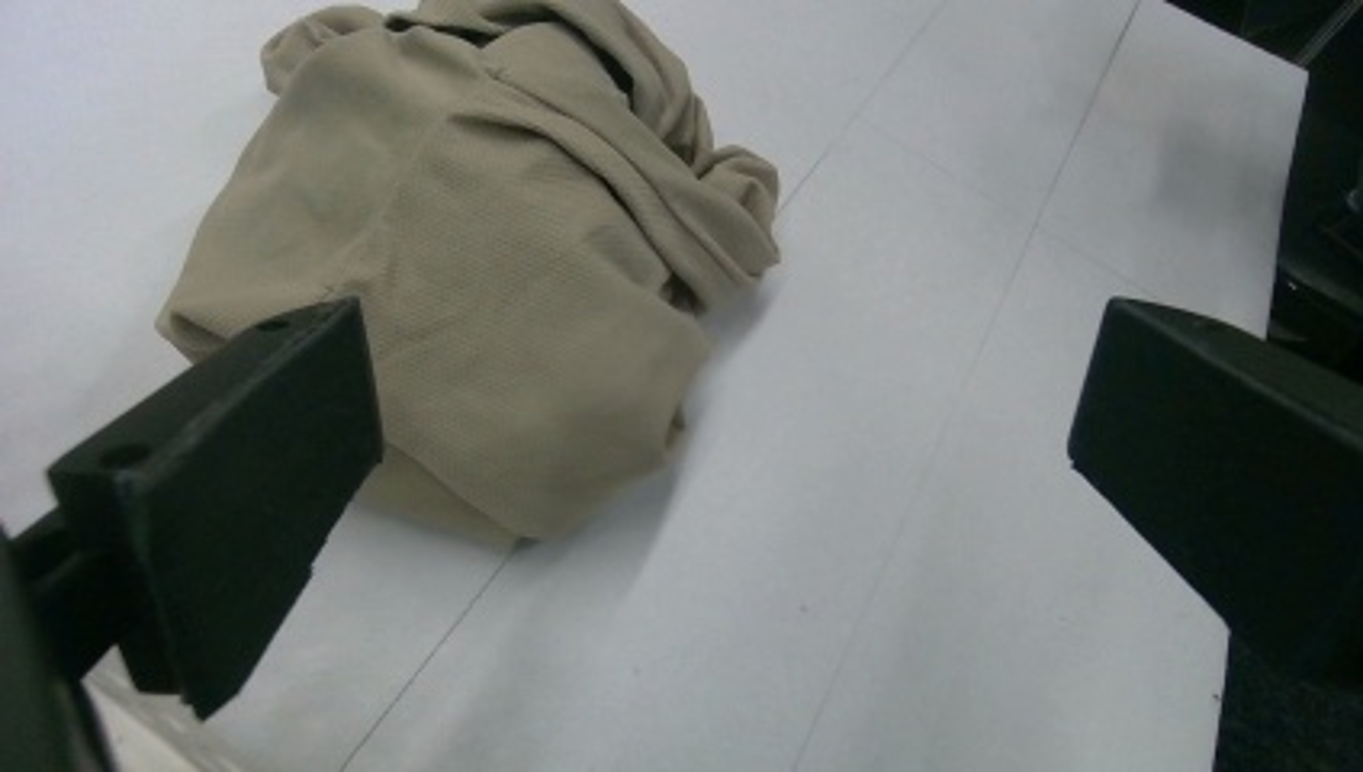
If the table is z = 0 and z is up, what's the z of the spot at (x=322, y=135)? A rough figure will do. around 6 cm
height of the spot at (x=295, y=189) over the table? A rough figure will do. around 5 cm
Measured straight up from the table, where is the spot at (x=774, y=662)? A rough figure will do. around 0 cm
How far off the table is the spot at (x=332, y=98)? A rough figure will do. around 7 cm
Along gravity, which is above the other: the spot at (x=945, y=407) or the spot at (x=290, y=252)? the spot at (x=290, y=252)
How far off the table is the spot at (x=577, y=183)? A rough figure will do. around 7 cm
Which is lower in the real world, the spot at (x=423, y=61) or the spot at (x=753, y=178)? the spot at (x=753, y=178)
